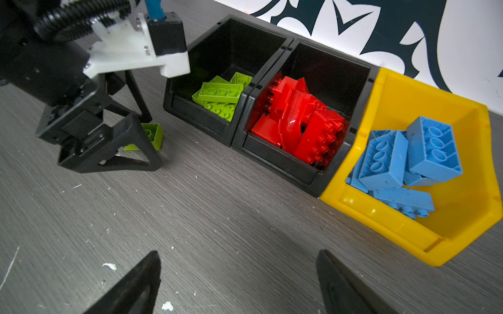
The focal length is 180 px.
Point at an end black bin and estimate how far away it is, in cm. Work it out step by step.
Position in the image: (339, 76)
Endpoints: (271, 168), (341, 52)
Apparent size = sqrt((341 - 271)^2 + (168 - 52)^2) = 135 px
Physical size: about 18.4 cm
Distance = focal length * physical size / apparent size = 180 * 18.4 / 135 = 24.5 cm
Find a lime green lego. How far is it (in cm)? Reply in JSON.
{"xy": [152, 129], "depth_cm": 26.4}
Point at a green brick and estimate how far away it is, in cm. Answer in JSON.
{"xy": [215, 92], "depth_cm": 26.2}
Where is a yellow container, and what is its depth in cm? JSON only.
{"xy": [433, 237], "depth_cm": 16.3}
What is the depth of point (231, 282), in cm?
18.5
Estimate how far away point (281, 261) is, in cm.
19.4
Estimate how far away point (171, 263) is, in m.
0.193
